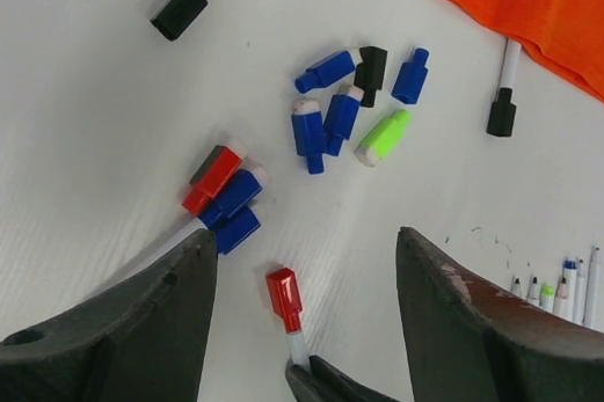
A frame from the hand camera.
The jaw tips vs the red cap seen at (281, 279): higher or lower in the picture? higher
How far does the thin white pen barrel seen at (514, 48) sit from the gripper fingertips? roughly 27.0cm
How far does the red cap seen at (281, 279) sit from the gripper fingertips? roughly 12.1cm
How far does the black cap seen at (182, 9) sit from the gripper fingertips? roughly 13.0cm
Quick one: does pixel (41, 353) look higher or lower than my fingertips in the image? lower
